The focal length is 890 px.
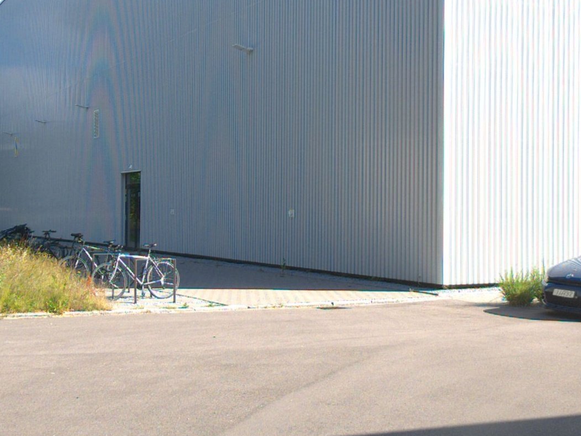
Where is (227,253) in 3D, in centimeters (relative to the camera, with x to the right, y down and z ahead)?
(-190, 103, 2721)

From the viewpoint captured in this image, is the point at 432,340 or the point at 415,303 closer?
the point at 432,340

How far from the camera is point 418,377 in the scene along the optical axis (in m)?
8.61

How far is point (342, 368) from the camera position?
8853 mm

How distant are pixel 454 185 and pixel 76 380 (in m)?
12.0

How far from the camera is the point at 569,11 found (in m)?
20.1

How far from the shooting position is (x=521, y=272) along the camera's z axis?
63.8ft

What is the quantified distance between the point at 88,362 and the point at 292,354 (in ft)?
7.01

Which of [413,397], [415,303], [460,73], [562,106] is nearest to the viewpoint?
[413,397]

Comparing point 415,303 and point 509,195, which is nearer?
point 415,303

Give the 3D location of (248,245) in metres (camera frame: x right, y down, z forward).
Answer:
(-1.21, 0.76, 26.05)

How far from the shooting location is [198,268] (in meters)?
24.8

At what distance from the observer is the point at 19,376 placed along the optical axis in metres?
8.01

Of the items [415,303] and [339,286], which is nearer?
[415,303]

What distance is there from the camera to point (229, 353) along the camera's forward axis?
9.51m

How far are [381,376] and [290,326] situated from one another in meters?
3.97

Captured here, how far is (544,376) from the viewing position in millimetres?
9025

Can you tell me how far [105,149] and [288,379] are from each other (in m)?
31.0

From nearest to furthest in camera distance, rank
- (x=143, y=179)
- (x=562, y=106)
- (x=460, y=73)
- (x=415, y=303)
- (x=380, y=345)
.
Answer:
(x=380, y=345) → (x=415, y=303) → (x=460, y=73) → (x=562, y=106) → (x=143, y=179)

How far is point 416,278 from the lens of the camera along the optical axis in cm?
1922

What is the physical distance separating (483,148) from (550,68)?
2.52 meters

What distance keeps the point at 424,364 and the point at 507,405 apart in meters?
1.71

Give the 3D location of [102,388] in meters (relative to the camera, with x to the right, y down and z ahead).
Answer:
(-1.60, 1.39, 7.57)
